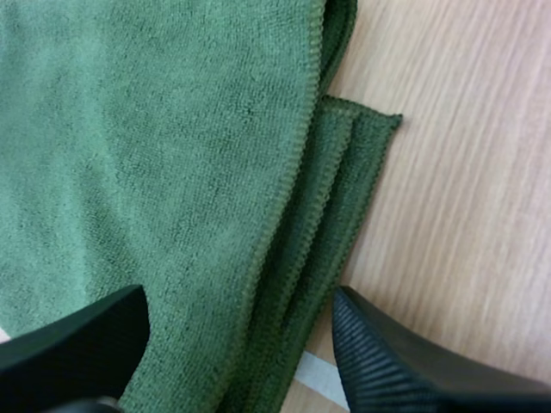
camera depth of the spot at pixel (x=374, y=200):
123 mm
nearest to cam (the spot at pixel (x=244, y=181)|the spot at pixel (x=61, y=144)):
The spot at pixel (x=244, y=181)
closer one (the spot at pixel (x=40, y=161), the spot at pixel (x=185, y=57)):
The spot at pixel (x=185, y=57)
3D distance between the spot at pixel (x=61, y=144) and the spot at pixel (x=40, y=161):
23 mm
front-most of the spot at pixel (x=83, y=20), the spot at pixel (x=223, y=209):
The spot at pixel (x=223, y=209)
